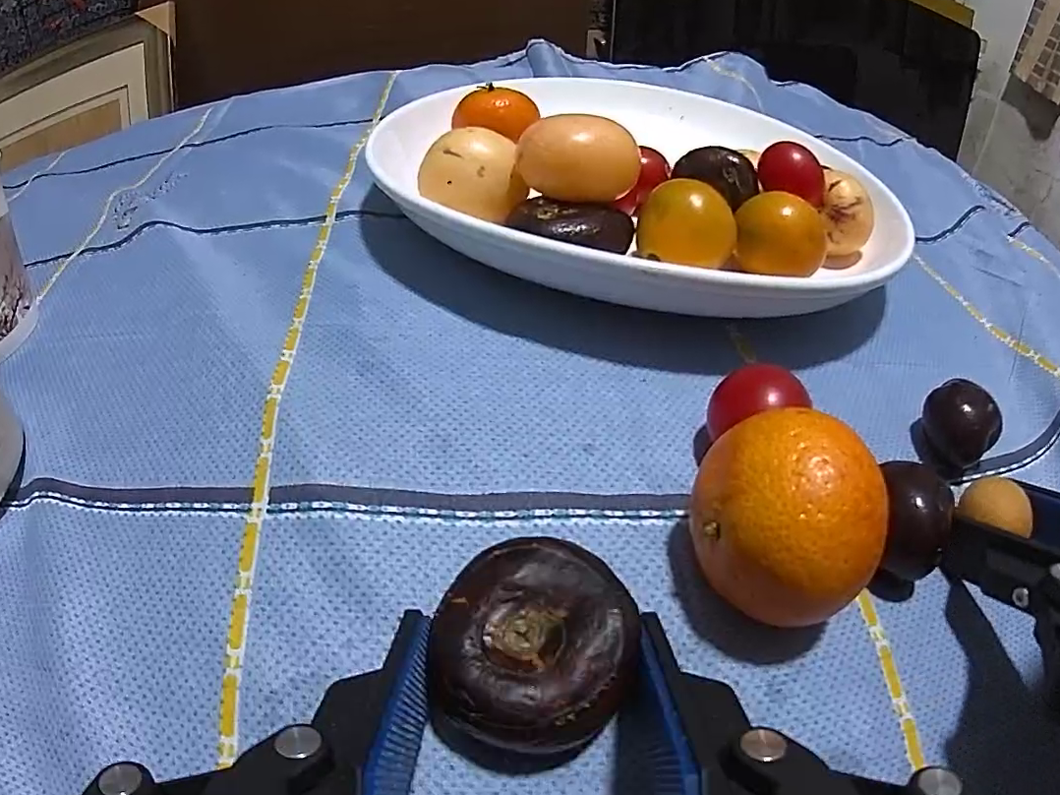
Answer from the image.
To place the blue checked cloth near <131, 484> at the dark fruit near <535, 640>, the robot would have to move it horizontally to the right in the image.
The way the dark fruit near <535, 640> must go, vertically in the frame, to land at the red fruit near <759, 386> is up.
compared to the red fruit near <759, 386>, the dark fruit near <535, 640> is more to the left in this shot.
